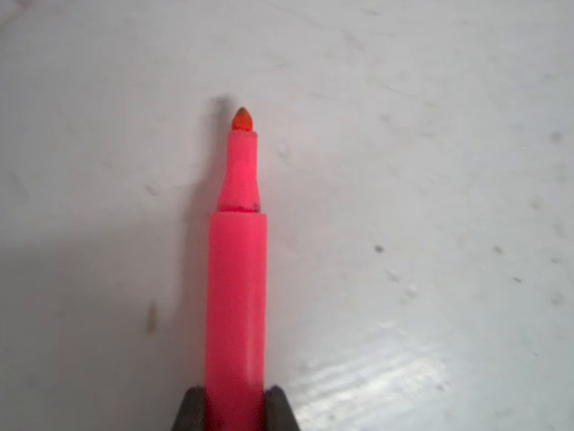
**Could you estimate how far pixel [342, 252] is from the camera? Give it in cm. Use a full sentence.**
Pixel [342, 252] lies at roughly 11.2 centimetres from the camera.

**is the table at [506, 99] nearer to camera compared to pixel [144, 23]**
nope

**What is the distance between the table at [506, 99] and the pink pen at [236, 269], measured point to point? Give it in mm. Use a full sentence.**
The pink pen at [236, 269] lies at a distance from the table at [506, 99] of about 100 millimetres.

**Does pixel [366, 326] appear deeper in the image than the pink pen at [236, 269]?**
yep

